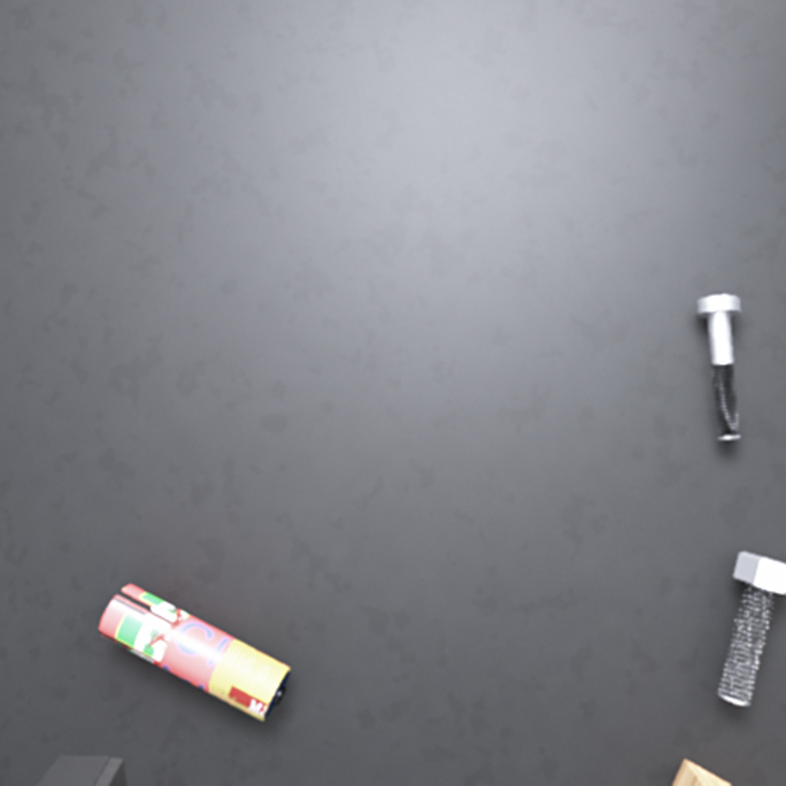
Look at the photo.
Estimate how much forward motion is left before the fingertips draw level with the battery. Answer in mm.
74 millimetres
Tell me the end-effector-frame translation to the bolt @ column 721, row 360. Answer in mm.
right 70 millimetres, up 45 millimetres, forward 103 millimetres
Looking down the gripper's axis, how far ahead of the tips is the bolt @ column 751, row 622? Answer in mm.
78 millimetres
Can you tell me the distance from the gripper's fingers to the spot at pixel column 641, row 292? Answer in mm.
144 millimetres
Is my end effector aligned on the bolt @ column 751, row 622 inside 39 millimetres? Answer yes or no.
no
